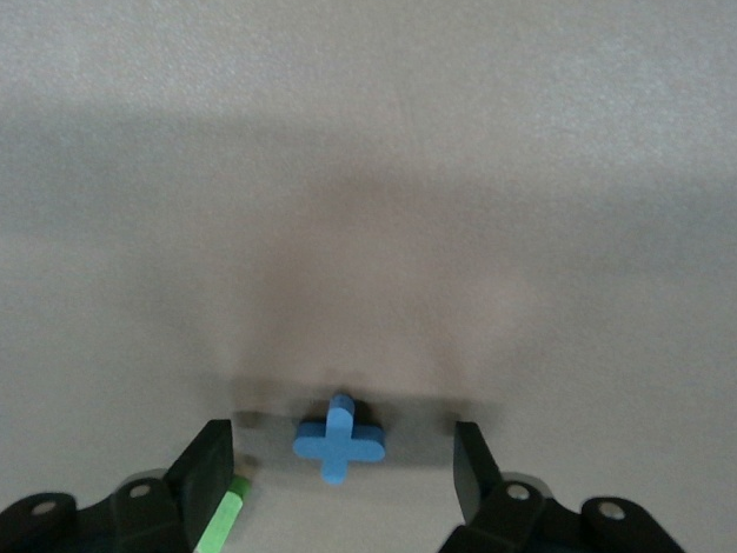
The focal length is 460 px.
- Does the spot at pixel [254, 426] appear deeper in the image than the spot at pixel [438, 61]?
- Yes.
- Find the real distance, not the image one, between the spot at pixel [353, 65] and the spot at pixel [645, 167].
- Roughly 8.4 centimeters.
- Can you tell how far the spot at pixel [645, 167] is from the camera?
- Roughly 12.4 centimeters.
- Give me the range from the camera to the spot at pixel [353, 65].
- Roughly 12.0 centimeters.
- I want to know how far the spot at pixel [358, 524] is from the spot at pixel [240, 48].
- Roughly 15.8 centimeters.
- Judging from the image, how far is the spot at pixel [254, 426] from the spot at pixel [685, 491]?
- Roughly 14.8 centimeters.
